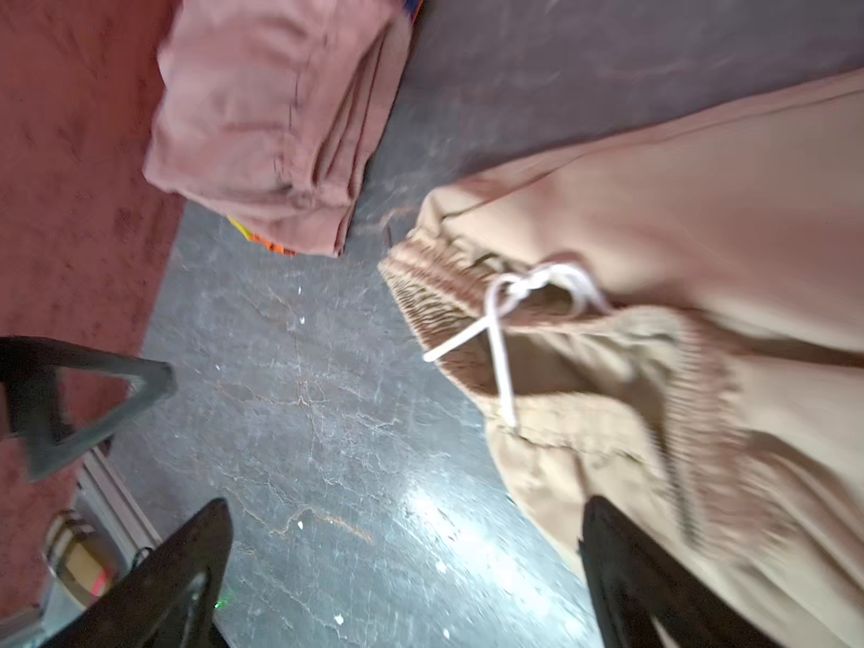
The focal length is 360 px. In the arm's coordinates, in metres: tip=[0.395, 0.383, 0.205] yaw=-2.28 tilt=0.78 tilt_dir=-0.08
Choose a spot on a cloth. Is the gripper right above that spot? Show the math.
Cloth: pixel (279, 73)
Going straight down, the gripper lands at: (522, 430)
Offset right in the picture ≈ -0.158 m
Offset up in the picture ≈ 0.250 m
Picture right, in the arm's axes = (cos(yaw), sin(yaw)) = (cos(-2.28), sin(-2.28)) = (-0.651, -0.759)
Picture up, in the arm's axes = (-sin(yaw), cos(yaw)) = (0.759, -0.651)
Move = offset right · picture right + offset up · picture up = -0.158 · (-0.651, -0.759) + 0.250 · (0.759, -0.651) = (0.293, -0.043) m
Target = tip + move = (0.395, 0.383) + (0.293, -0.043) = (0.688, 0.340) m
Distance to move = √(0.293² + (-0.043)²) = 0.296 m
Lined up (within 0.02 m)? 0.296 ≥ 0.02, so no
